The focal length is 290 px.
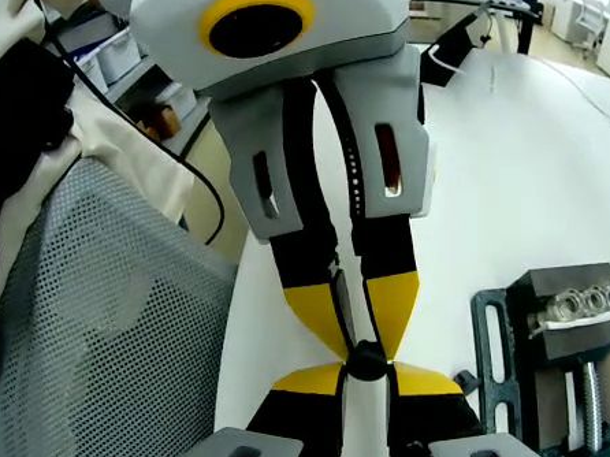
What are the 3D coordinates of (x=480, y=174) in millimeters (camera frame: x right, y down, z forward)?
(170, -54, 243)

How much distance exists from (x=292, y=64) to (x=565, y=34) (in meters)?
4.794

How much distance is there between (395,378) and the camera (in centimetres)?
9.2

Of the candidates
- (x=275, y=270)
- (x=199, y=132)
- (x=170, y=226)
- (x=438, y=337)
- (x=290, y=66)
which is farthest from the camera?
(x=199, y=132)

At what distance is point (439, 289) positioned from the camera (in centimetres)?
19.2

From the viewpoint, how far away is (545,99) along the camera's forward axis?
30.0 centimetres

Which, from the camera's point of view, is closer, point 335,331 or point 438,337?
point 335,331

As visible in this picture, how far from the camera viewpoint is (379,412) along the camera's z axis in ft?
0.507

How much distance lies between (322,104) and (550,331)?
361 millimetres

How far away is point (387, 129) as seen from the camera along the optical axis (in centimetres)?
9.3

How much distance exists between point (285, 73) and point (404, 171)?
0.053 metres

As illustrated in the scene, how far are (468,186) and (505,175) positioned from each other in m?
0.048

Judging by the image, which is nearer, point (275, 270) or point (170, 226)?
point (170, 226)

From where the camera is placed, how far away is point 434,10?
2.651 m

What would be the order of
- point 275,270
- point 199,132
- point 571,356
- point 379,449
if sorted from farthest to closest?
point 199,132, point 275,270, point 379,449, point 571,356

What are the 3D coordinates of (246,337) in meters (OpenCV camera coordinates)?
(-0.046, 0.081, 0.207)

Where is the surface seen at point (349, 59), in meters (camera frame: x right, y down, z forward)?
(0.012, -0.055, 0.083)

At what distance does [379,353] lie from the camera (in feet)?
0.382

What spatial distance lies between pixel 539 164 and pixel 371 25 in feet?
0.961

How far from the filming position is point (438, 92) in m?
0.341

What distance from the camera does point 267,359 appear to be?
0.193 metres

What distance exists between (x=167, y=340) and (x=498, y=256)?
10.59 inches

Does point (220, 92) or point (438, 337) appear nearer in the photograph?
point (220, 92)
